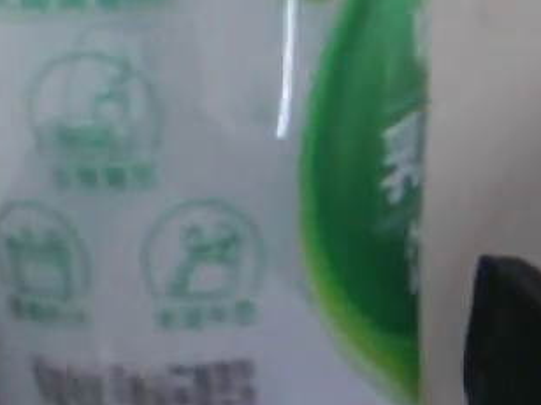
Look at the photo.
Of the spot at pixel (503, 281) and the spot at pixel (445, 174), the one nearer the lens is the spot at pixel (503, 281).
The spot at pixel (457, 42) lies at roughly one hundred forty-one millimetres from the camera.
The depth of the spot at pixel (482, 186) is one hundred forty-eight millimetres.
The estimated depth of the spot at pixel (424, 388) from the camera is one hundred fifty-nine millimetres.
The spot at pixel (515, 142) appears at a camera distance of one hundred forty-six millimetres.
